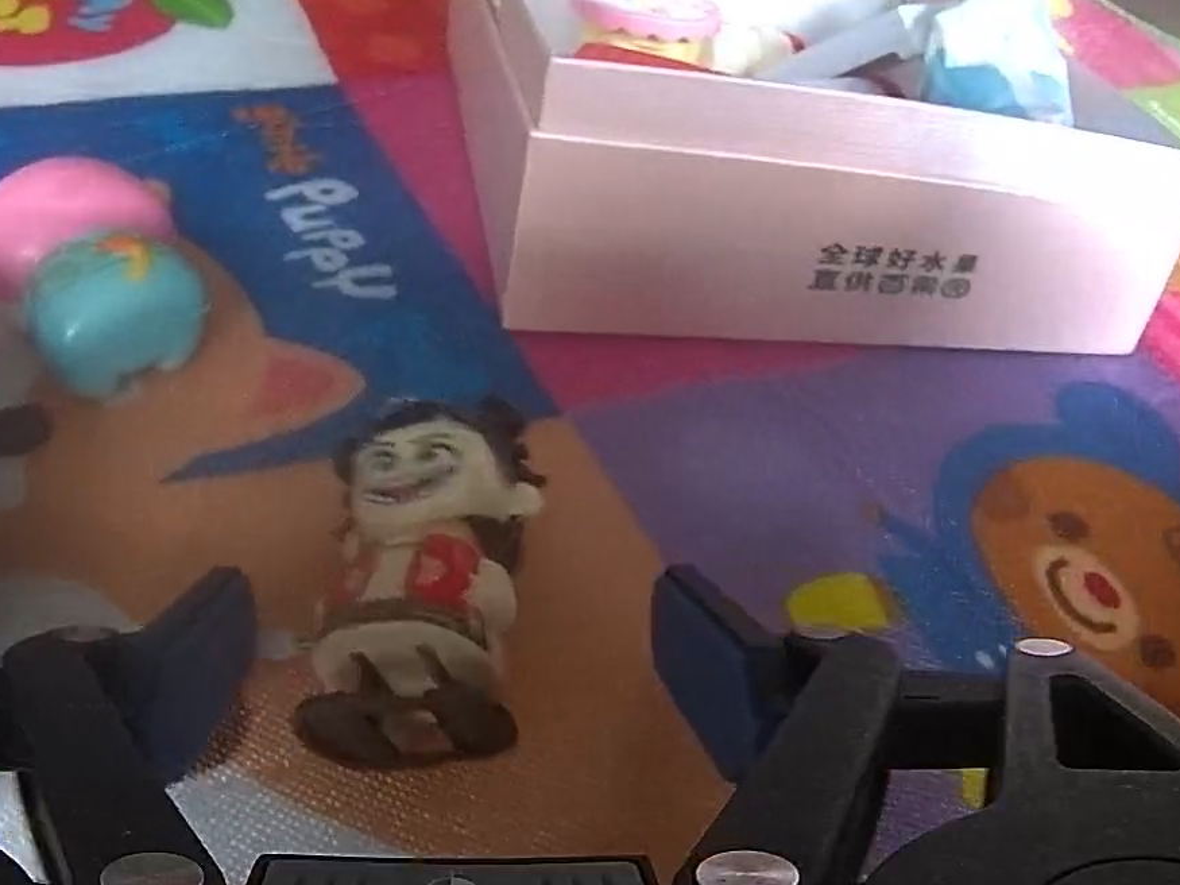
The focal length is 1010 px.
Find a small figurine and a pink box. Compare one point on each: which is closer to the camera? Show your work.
Small figurine: pixel (111, 305), depth: about 19.8 cm
Pink box: pixel (643, 201), depth: about 22.0 cm
Compare the depths: 19.8 < 22.0
Answer: small figurine
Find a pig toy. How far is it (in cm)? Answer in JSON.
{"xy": [51, 201], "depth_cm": 21.1}
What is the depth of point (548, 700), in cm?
15.9
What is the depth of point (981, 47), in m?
0.27
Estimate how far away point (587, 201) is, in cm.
22.0
